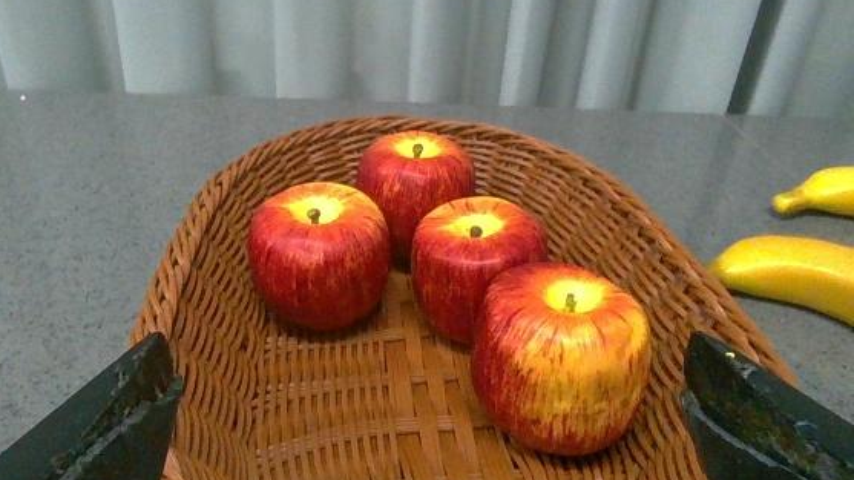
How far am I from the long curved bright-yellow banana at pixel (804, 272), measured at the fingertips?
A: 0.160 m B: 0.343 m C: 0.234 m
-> B
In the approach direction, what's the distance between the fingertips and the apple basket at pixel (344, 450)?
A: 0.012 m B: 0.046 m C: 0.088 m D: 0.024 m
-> C
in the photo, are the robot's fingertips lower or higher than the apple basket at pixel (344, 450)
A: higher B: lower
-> A
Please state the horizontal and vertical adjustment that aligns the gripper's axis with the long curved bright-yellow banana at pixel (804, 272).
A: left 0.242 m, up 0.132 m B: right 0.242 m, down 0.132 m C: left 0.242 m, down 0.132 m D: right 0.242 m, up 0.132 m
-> B
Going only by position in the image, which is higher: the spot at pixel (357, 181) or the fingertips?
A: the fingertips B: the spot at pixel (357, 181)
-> B
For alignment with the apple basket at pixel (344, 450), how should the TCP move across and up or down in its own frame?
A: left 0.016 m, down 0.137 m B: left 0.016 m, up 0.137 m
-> A
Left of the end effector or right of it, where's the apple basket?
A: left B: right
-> A
